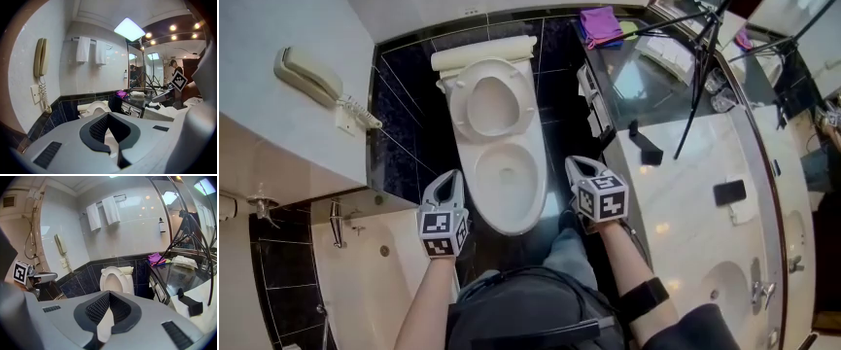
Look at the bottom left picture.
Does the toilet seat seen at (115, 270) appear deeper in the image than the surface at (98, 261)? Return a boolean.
False
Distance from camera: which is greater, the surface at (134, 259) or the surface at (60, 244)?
That's the surface at (134, 259).
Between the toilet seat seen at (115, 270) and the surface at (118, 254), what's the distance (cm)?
It comes to 23.0cm.
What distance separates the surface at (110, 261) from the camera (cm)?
Close to 78.4cm.
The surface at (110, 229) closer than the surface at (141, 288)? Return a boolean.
True
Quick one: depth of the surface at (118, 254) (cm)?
The camera is 71.2cm from the surface at (118, 254).
